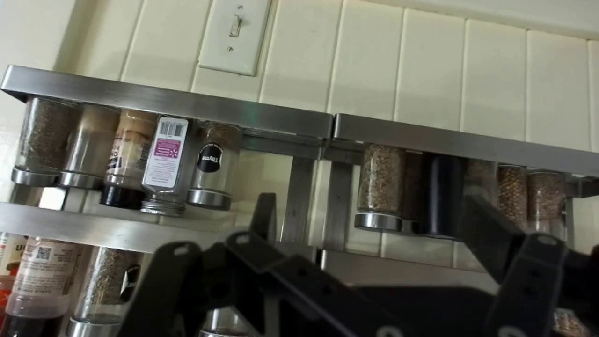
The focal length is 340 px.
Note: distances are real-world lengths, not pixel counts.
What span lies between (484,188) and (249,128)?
25.0 cm

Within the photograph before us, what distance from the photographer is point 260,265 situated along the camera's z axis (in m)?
0.099

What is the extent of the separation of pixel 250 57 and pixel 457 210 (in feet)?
0.961

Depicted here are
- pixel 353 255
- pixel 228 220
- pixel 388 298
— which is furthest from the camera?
pixel 228 220

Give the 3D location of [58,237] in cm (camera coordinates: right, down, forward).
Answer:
(-20.5, 5.7, 28.9)

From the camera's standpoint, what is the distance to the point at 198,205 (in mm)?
340

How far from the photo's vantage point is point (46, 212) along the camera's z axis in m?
0.293

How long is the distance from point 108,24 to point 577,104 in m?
0.599

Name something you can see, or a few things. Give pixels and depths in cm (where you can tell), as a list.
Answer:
- black jar (442, 197): 32.1 cm
- rack (210, 105): 32.1 cm
- clear jar (381, 182)

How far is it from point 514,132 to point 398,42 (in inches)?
7.16

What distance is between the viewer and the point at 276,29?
440 mm

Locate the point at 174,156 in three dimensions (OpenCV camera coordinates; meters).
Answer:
(-0.127, -0.014, 0.342)

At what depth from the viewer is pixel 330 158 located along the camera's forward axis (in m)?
0.395

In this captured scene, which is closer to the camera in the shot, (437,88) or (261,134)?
(261,134)

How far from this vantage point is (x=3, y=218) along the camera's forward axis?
291 mm

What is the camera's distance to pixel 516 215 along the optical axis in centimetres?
34.7

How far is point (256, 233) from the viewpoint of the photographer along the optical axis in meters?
0.123

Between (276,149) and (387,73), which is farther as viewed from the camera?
(387,73)
